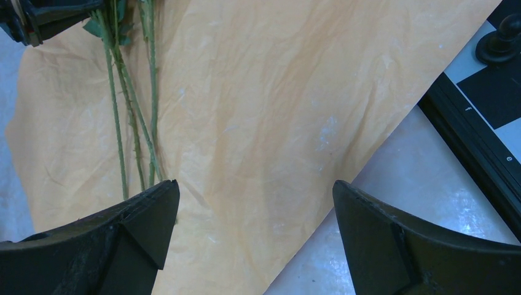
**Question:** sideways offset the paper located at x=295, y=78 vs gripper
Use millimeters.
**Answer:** Close to 35 mm right.

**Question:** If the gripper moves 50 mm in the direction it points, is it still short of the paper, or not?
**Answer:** Yes

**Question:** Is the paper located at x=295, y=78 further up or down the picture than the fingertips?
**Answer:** The paper located at x=295, y=78 is further up in the picture.

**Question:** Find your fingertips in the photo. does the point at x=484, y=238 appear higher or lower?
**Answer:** The point at x=484, y=238 is lower in the photo.

